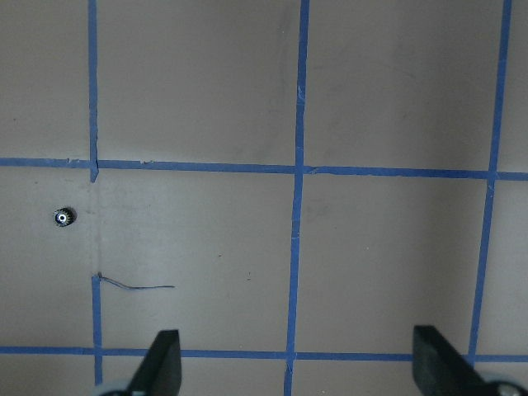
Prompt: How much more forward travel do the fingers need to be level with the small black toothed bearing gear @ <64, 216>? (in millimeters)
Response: Approximately 301 millimeters

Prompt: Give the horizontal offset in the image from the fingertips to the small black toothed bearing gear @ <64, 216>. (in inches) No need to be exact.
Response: 10 inches left

